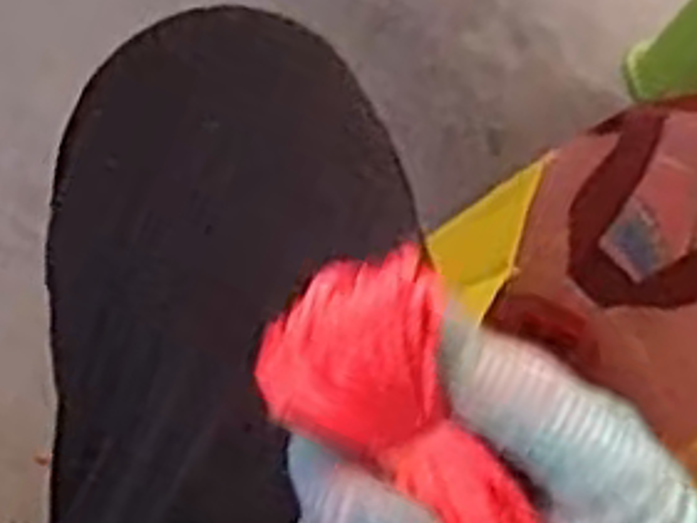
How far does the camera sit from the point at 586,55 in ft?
3.413

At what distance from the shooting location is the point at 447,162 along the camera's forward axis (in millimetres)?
1029

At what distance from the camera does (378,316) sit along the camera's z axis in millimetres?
315

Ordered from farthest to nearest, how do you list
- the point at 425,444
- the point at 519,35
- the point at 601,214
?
the point at 519,35
the point at 601,214
the point at 425,444

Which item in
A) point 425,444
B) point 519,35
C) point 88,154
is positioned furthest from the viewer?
point 519,35

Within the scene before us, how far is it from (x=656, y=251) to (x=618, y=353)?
3.97 inches

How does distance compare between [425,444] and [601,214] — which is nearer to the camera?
[425,444]

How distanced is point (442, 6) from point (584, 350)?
310mm

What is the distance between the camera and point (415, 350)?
314 mm

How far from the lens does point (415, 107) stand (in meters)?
1.036

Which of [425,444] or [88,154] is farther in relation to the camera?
[88,154]

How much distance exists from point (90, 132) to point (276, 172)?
0.243ft

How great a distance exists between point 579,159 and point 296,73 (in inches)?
9.15

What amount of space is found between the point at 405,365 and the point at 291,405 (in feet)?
0.092

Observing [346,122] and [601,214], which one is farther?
[601,214]

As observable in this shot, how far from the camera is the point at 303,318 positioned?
1.056 feet

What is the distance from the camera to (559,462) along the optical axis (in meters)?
0.327

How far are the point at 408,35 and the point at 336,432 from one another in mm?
758

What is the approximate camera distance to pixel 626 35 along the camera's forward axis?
3.461 ft

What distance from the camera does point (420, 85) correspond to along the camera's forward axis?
41.01 inches

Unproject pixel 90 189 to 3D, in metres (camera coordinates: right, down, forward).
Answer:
(-0.101, -0.028, 0.554)

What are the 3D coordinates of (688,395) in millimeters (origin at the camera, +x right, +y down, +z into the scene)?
(191, 76, 819)

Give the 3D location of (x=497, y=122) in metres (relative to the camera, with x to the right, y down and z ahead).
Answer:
(0.105, -0.099, 1.033)
